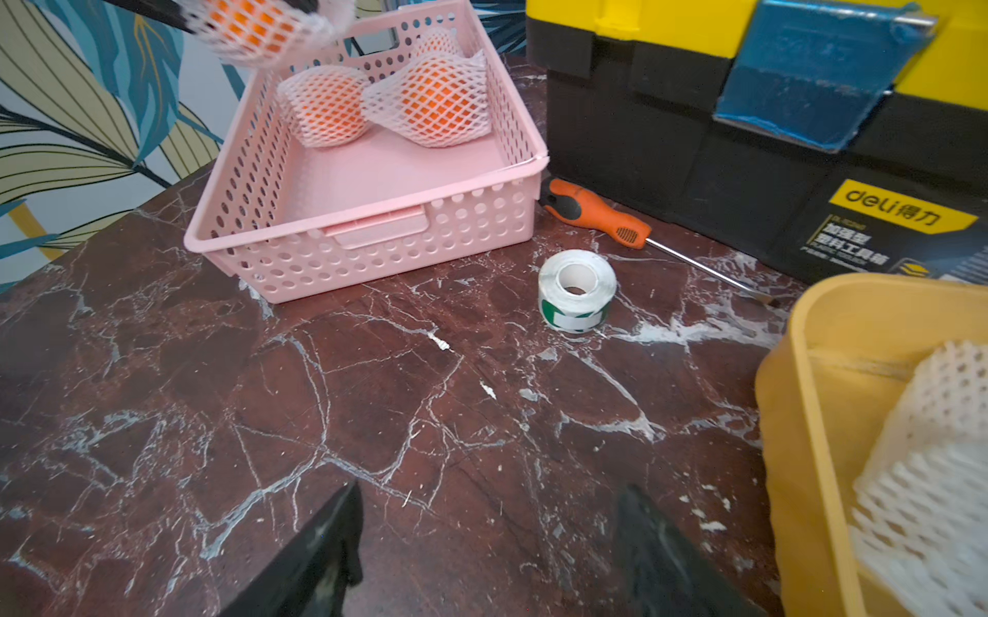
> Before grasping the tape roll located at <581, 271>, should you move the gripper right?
Yes
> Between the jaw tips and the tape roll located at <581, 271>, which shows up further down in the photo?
The jaw tips
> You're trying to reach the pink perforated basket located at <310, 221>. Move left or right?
Left
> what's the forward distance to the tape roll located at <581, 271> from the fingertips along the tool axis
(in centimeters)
About 17.7 centimeters
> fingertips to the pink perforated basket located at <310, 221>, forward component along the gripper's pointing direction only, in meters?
About 0.166 meters
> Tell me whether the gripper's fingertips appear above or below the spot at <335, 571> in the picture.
Above
